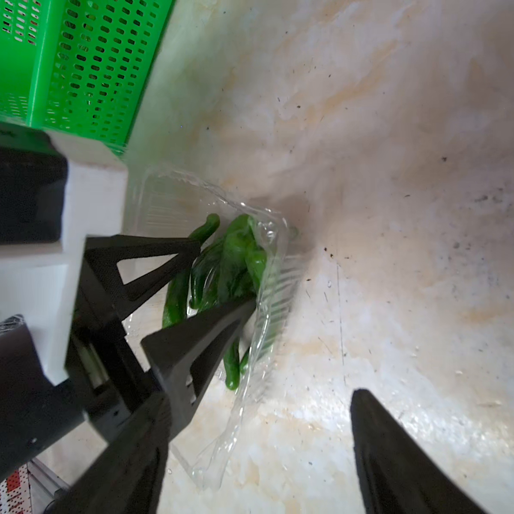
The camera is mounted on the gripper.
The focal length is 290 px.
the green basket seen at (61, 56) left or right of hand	left
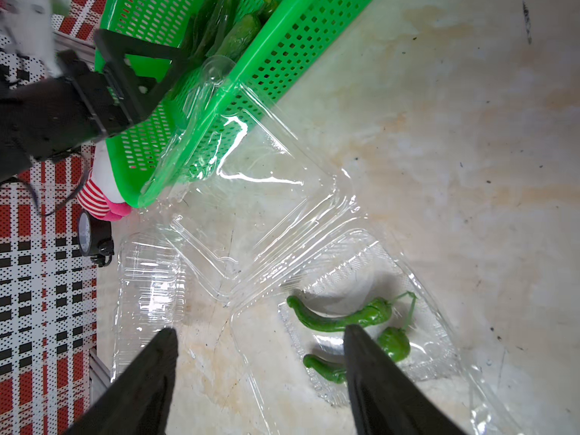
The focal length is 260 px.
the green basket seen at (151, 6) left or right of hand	left
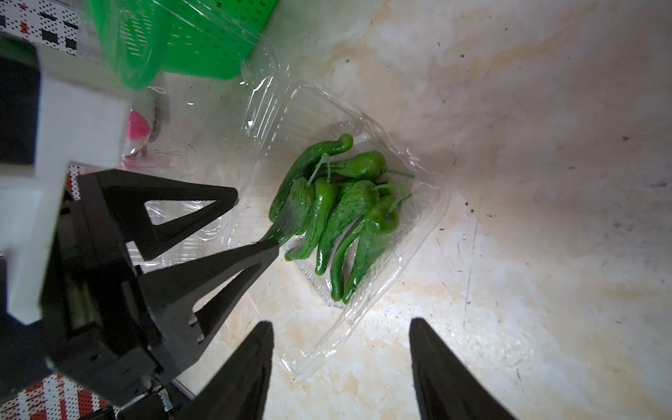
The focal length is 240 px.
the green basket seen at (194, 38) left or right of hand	left
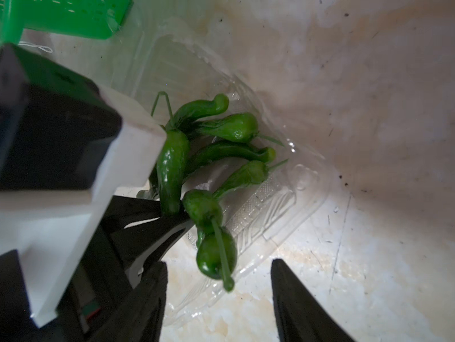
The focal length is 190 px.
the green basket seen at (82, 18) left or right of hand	left
